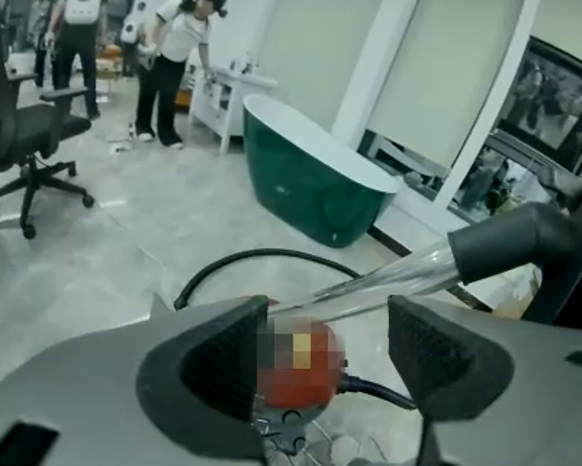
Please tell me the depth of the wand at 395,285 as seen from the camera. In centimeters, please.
16 cm
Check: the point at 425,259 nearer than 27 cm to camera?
yep
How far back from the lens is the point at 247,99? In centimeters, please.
134 cm
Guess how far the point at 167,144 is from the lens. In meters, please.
1.83 m
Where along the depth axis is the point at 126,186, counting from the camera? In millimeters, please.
1261 mm
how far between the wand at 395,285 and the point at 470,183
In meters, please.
1.76 m
